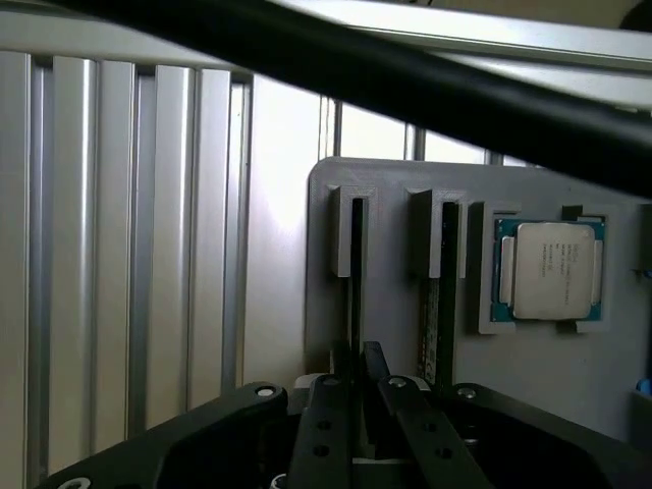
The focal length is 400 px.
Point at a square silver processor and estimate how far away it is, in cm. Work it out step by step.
Pixel: (555, 252)
Edges: (555, 223), (555, 319)
Size in pixels = 319 - 223 = 96 px
Actual size ≈ 4.2 cm
Depth = focal length · actual size / size in pixels = 400 · 4.2 / 96 = 17.5 cm
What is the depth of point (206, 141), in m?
0.172
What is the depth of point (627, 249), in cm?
19.4
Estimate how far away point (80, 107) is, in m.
0.165
